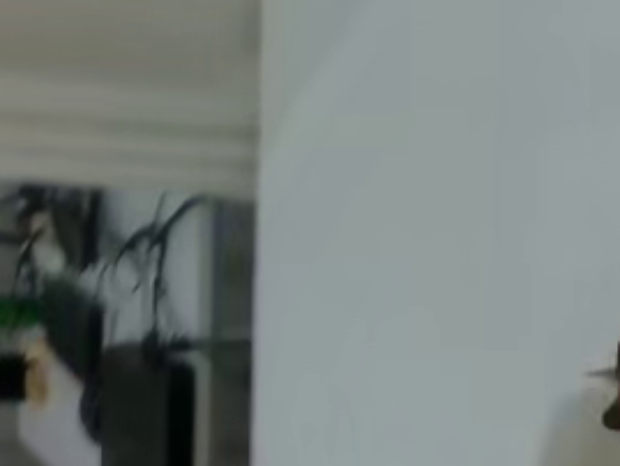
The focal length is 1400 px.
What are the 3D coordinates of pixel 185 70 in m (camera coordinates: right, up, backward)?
(-0.082, 0.108, -0.939)

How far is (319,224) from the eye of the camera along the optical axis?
81.4cm

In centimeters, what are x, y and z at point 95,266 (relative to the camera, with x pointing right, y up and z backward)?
(-27.9, -4.4, -184.5)

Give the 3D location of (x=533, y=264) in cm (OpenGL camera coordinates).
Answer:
(9.0, -1.3, -56.3)

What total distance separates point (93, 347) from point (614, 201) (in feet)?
4.734

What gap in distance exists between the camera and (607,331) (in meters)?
0.508

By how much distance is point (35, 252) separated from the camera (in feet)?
7.727

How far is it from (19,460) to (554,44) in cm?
261.9

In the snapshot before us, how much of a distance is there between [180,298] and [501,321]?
0.873 m

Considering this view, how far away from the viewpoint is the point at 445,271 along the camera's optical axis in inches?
25.34

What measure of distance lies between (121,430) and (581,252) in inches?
44.06

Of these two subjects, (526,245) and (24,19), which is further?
(24,19)

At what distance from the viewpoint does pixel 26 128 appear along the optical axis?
940 mm

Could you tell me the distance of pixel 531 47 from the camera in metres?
0.568

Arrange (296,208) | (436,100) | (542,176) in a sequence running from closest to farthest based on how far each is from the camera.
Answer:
(542,176) → (436,100) → (296,208)

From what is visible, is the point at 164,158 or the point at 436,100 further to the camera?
the point at 164,158

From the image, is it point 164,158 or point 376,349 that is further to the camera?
point 164,158

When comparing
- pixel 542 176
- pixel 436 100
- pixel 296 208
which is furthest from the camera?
pixel 296 208

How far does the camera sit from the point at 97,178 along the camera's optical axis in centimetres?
96.4

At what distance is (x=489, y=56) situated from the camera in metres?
0.602

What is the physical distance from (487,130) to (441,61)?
62 millimetres

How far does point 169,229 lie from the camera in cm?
148.4

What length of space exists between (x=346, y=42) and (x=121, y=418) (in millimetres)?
897
